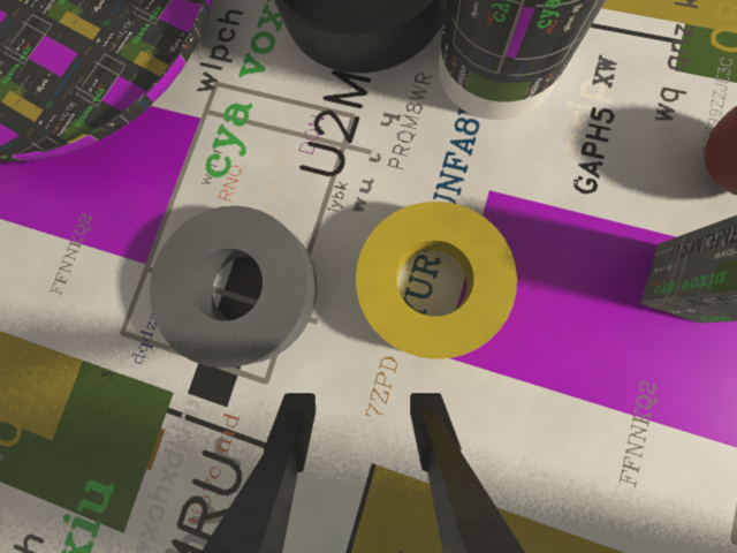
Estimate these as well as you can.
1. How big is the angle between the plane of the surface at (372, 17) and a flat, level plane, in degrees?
0
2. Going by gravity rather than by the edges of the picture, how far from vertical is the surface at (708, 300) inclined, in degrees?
0
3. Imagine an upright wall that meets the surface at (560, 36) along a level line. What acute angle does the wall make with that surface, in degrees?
0
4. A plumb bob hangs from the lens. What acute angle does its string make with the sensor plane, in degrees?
80
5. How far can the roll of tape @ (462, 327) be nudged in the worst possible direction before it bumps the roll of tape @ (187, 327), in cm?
2.1
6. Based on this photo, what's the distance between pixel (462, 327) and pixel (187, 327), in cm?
11.7
